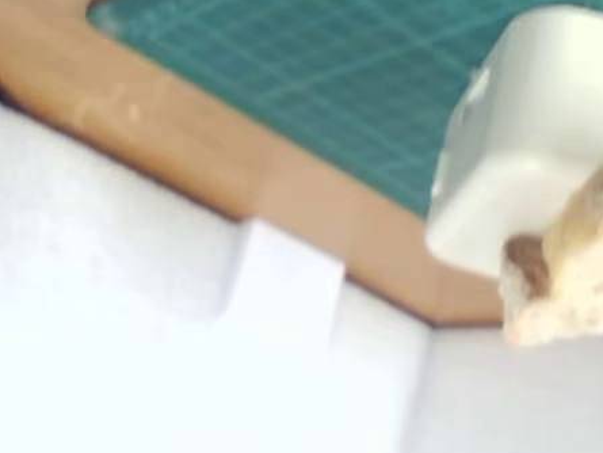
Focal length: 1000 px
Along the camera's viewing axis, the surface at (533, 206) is 32.4 centimeters out.
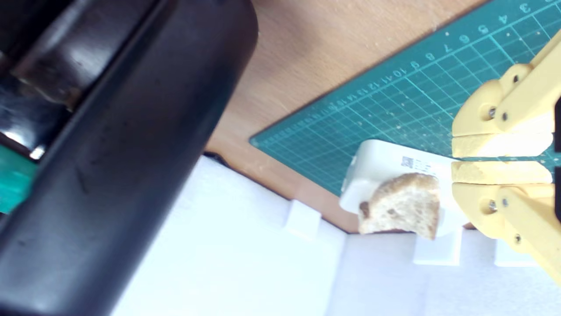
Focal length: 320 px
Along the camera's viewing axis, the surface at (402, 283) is 55.7 centimeters out.
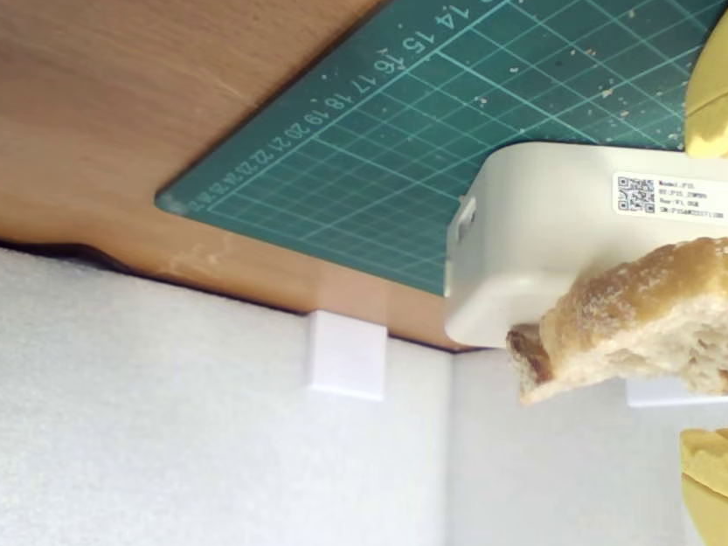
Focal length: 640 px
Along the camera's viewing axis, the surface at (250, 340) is 50.6 centimeters out.
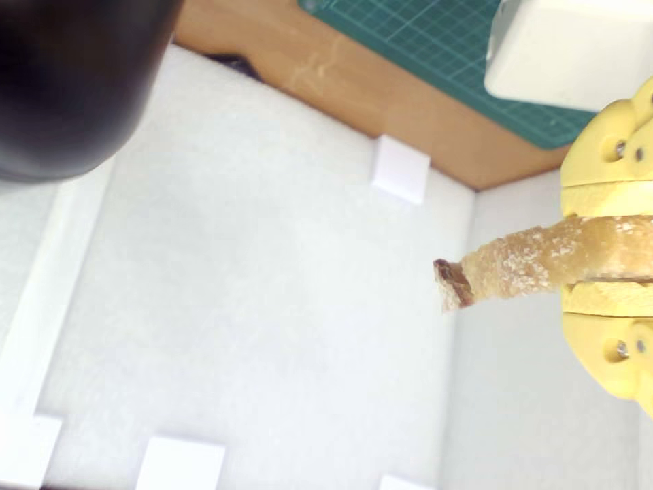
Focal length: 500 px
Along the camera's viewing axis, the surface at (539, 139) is 57.4 centimeters out.
